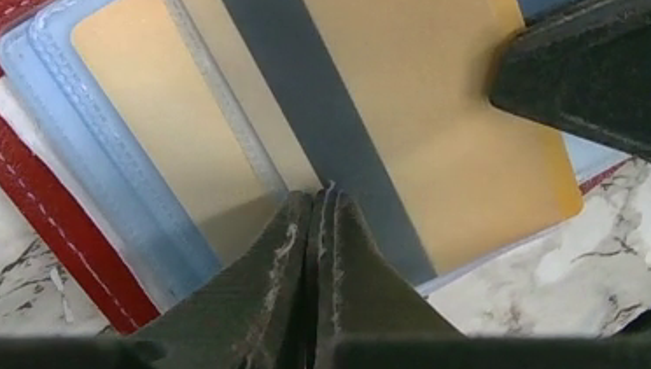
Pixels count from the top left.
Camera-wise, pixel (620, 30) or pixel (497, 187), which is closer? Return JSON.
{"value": "pixel (620, 30)"}

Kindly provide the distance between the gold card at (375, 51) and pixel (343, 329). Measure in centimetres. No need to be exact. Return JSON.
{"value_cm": 7}

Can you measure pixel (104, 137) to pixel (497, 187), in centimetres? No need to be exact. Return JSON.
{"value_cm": 8}

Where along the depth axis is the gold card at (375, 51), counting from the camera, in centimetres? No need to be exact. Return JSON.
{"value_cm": 14}

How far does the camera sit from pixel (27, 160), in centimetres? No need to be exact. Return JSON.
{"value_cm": 13}

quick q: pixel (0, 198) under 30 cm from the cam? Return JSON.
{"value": true}

